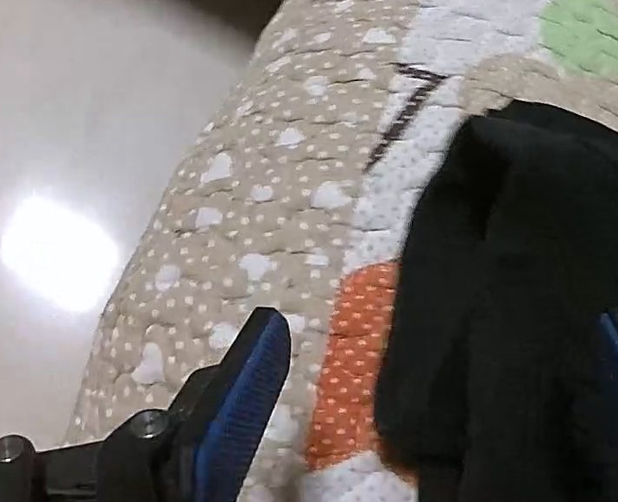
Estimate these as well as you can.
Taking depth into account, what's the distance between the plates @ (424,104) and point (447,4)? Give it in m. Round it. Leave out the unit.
Can't see any plates
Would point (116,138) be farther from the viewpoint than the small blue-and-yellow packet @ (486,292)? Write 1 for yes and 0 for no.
Not in the image
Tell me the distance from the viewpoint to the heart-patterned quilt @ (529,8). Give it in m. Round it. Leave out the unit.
0.26
